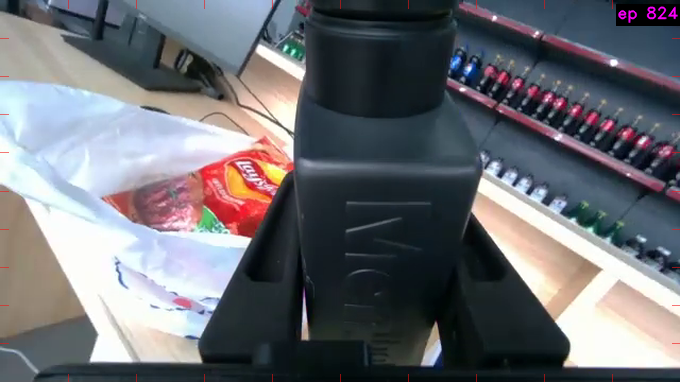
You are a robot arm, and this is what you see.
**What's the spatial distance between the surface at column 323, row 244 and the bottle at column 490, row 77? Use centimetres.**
Approx. 190.7 centimeters

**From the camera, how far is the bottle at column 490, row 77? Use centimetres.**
Approx. 172.3 centimeters

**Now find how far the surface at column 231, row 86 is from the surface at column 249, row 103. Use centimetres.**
Approx. 7.3 centimeters

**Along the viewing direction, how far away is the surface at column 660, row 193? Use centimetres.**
Approx. 153.7 centimeters

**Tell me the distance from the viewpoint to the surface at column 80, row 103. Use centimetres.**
Approx. 29.9 centimeters

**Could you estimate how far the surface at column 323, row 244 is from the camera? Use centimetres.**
Approx. 7.2 centimeters

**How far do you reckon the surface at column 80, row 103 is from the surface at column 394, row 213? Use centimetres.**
Approx. 33.9 centimeters

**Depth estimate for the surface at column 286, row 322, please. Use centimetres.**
Approx. 6.9 centimeters

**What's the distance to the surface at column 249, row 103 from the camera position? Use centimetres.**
Approx. 83.0 centimeters

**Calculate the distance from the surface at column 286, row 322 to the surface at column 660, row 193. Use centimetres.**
Approx. 205.4 centimeters

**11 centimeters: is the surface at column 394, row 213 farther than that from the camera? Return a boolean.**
False

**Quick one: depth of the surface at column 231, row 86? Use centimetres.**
Approx. 85.3 centimeters

